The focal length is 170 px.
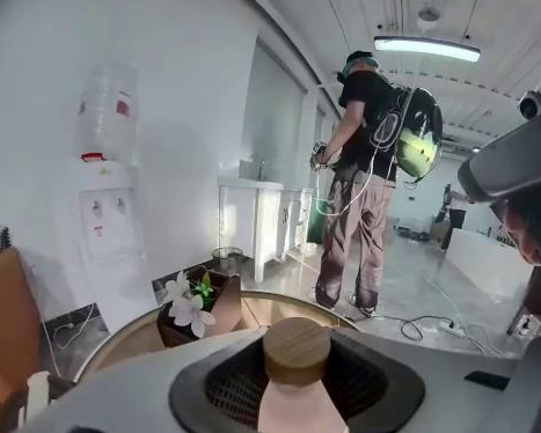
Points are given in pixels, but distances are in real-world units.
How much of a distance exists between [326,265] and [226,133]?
1.213 meters

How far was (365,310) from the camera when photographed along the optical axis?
0.886 m

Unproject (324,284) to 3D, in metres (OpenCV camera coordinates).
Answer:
(0.308, 0.385, 0.911)

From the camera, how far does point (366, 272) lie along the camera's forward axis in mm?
877

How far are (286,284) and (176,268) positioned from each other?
0.814m

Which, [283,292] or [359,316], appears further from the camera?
[283,292]

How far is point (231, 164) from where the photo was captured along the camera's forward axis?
1430mm

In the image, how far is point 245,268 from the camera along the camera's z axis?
1458mm

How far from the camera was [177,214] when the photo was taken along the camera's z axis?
1.107 meters

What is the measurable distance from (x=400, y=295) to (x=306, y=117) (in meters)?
2.745

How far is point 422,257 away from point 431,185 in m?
2.664

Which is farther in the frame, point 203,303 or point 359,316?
point 359,316

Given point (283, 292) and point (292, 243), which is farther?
point (292, 243)

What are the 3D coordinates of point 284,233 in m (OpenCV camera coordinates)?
(0.118, 0.142, 1.486)

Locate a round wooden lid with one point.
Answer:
[295,347]

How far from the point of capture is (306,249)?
200.7 cm

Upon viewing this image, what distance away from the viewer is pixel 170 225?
107.5 centimetres

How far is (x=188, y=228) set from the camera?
3.891 ft
